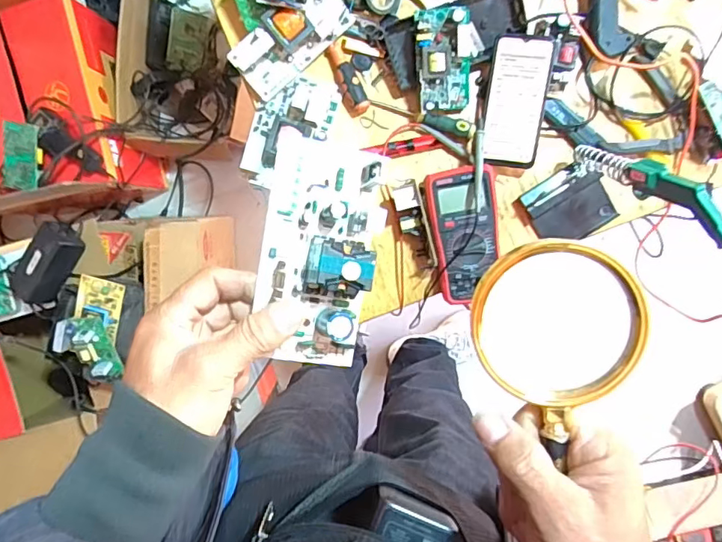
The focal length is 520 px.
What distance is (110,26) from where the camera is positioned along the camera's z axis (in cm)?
110.0

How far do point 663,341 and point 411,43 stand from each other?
41.67 inches

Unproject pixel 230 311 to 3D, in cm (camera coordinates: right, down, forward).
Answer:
(-8.7, 2.7, 35.1)

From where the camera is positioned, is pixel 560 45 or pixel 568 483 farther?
pixel 560 45

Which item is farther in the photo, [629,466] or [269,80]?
[269,80]

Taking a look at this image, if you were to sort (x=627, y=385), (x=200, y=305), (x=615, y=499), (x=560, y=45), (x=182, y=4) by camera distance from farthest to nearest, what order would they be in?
(x=627, y=385) > (x=182, y=4) > (x=560, y=45) > (x=200, y=305) > (x=615, y=499)

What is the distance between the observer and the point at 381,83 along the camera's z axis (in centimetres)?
72.0

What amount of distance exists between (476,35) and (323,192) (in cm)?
46.5

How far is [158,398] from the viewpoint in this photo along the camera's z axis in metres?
0.279

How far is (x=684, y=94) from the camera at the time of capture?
0.675 m

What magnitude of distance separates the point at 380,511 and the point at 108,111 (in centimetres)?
102.4

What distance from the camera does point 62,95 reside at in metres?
1.023

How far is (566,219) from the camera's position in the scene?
2.369ft

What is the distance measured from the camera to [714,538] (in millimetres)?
1121

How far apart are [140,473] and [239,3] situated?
61.2 centimetres

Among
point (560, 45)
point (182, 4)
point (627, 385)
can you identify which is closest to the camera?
point (560, 45)

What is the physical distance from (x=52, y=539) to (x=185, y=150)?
3.185 ft

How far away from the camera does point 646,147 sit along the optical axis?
691 millimetres

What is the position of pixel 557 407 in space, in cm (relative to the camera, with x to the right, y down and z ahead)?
(10.8, 7.5, 28.8)

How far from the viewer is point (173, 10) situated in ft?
3.816

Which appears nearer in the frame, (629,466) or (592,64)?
(629,466)

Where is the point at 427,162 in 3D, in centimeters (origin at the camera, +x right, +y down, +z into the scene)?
(9.3, -15.2, 73.2)

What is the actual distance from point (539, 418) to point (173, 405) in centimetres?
20.1
